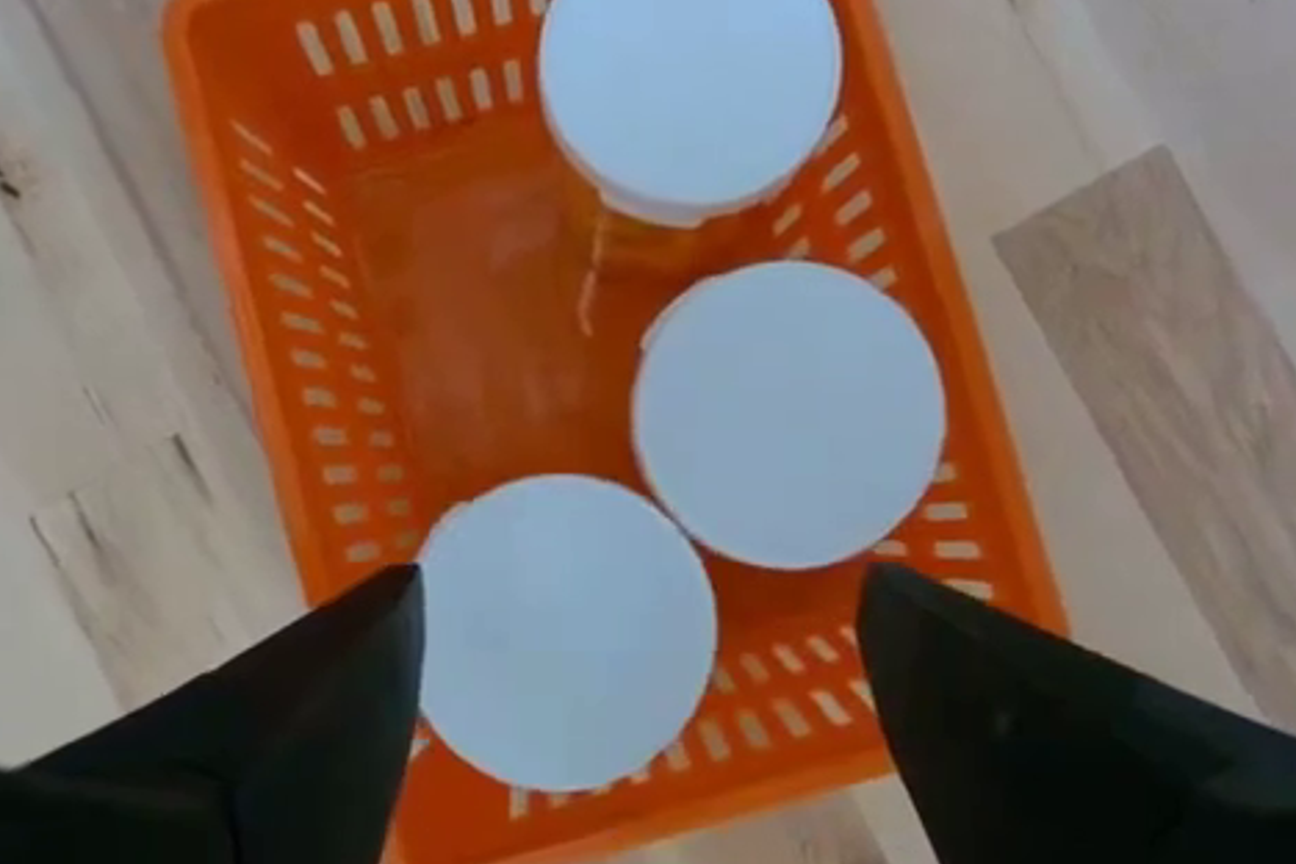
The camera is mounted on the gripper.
**Question:** What would you say the width of the white cap at 787,380 is? Report lengths in cm. Answer in a sentence.
**Answer:** The width of the white cap at 787,380 is 4.4 centimeters.

**Question:** Which is closer: the white cap at 787,380, the orange basket at 441,389? Answer in a sentence.
**Answer:** Between the white cap at 787,380 and the orange basket at 441,389, the lens is nearest to the white cap.

